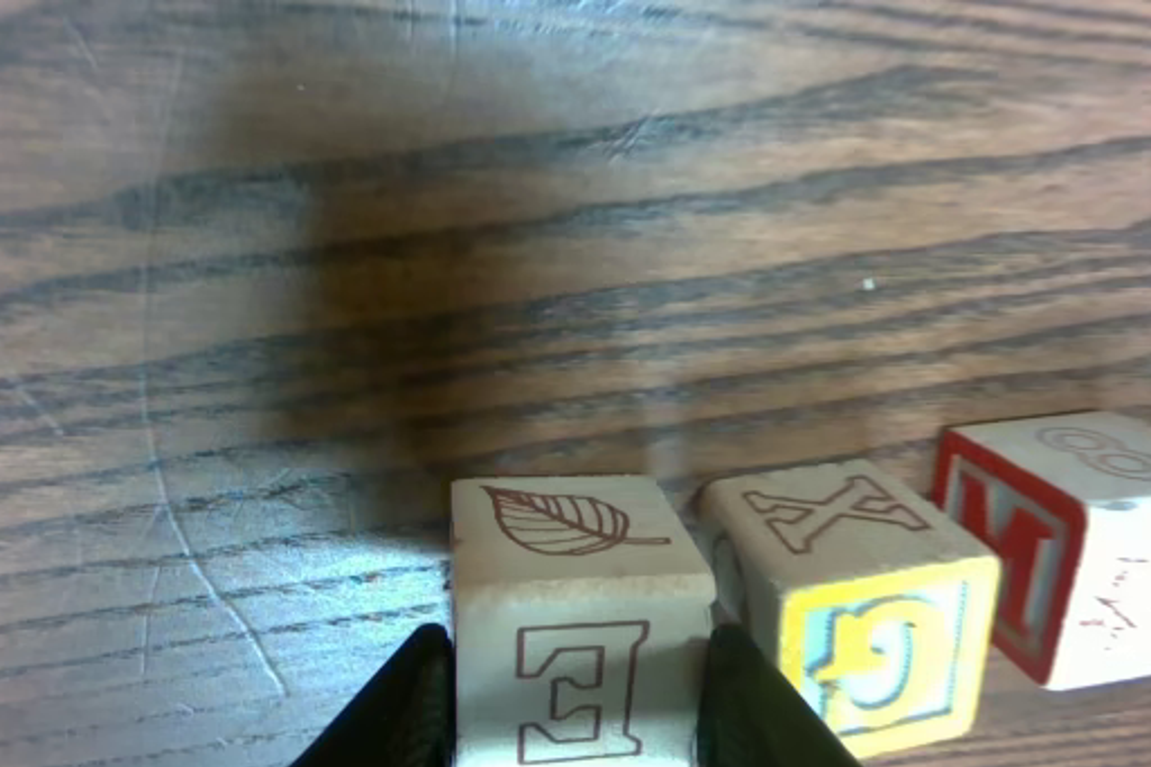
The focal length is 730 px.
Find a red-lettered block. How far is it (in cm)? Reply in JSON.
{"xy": [1129, 520], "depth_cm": 9.3}
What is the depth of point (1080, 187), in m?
0.11
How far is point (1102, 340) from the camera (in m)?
0.12
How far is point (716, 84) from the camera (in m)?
0.10
